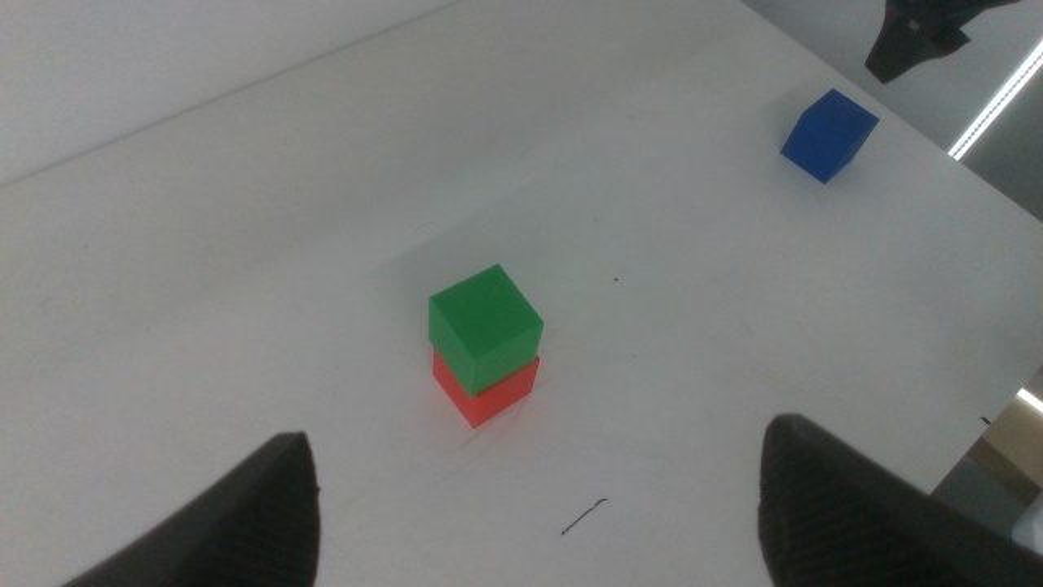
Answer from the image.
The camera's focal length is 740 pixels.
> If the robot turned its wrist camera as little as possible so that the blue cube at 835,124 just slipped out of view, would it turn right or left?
left
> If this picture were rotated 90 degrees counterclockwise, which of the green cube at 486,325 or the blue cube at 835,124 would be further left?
the blue cube
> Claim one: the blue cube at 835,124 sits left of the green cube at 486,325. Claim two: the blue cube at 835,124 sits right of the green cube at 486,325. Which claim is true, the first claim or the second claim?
the second claim
